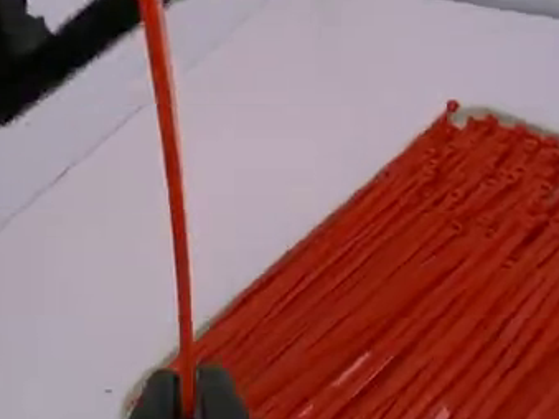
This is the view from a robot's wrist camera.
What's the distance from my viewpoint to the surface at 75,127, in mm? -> Around 798 mm
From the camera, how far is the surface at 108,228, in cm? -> Around 67.7 cm
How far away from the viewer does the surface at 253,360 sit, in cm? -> Around 46.8 cm
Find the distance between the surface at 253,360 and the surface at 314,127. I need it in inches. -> Around 10.0 in
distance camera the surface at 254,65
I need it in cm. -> Around 76.9 cm
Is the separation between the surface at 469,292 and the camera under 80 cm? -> Yep
